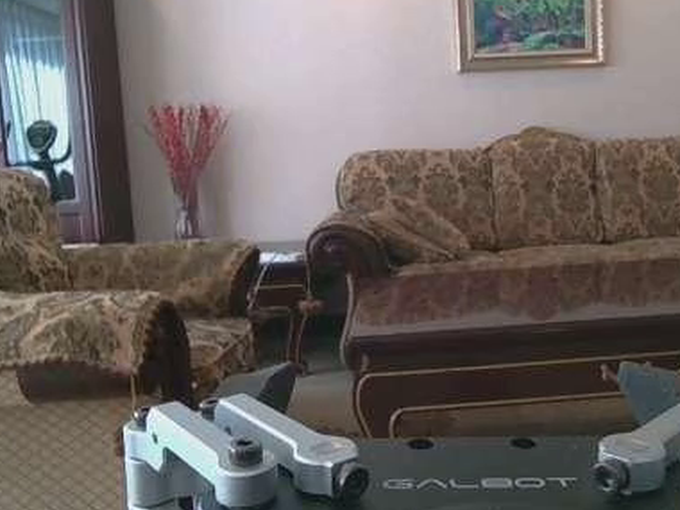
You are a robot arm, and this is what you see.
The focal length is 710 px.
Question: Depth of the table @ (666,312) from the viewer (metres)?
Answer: 1.65 m.

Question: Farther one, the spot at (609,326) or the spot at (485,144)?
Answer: The spot at (485,144).

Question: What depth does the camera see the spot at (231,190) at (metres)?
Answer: 3.82 m.

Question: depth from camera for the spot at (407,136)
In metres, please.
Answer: 3.72 m.

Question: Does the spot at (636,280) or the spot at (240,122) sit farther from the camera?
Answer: The spot at (240,122).

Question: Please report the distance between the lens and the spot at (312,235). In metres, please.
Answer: 2.93 m.

